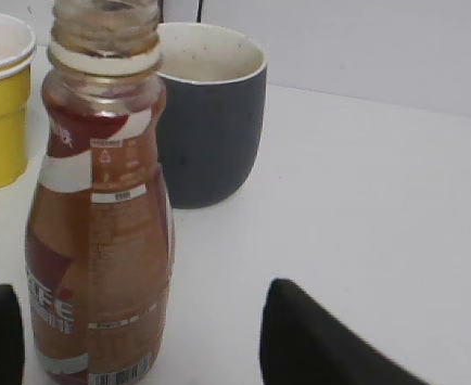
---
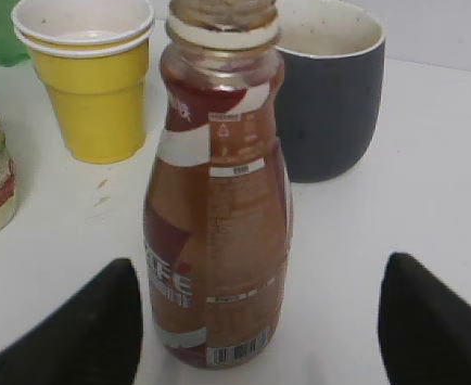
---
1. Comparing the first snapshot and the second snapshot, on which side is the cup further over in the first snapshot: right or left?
left
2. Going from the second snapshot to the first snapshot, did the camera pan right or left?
right
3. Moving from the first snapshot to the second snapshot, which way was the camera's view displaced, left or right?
left
